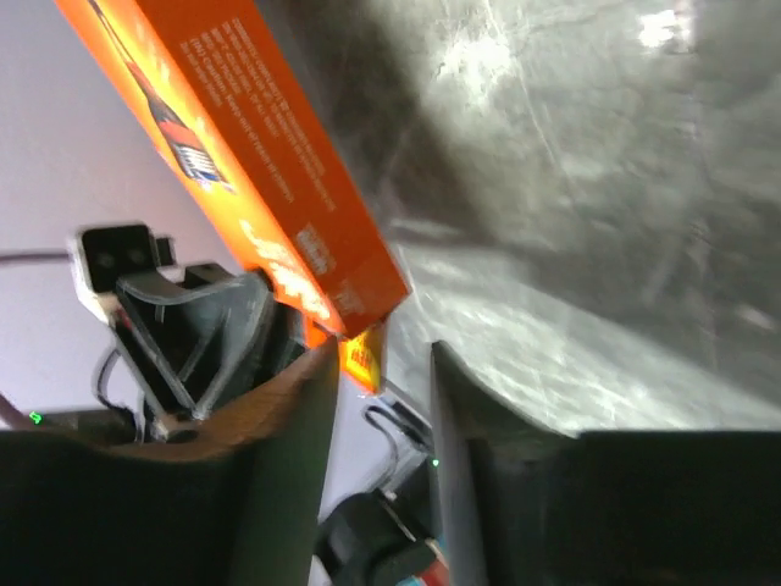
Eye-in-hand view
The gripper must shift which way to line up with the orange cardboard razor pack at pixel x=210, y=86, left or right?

Left, no doubt.

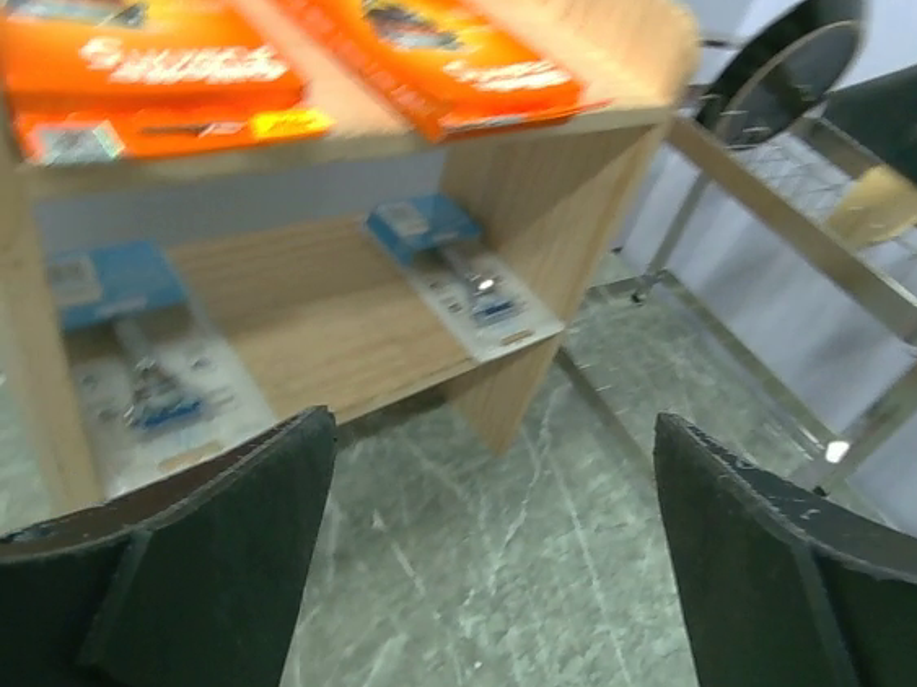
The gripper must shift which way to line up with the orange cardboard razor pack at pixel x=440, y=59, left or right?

Left, no doubt.

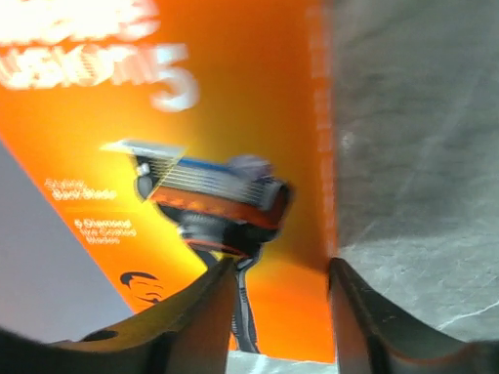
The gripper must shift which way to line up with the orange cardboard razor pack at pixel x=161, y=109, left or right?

Left, no doubt.

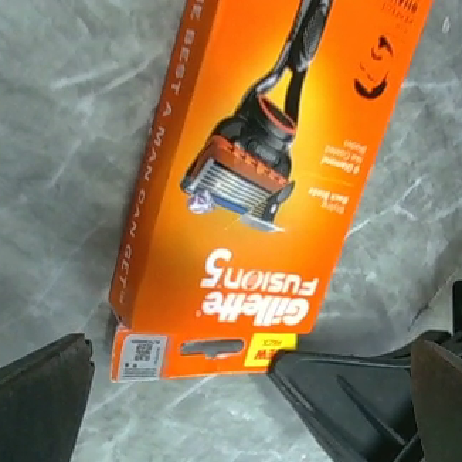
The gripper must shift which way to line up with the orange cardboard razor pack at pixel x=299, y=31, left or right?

Right, no doubt.

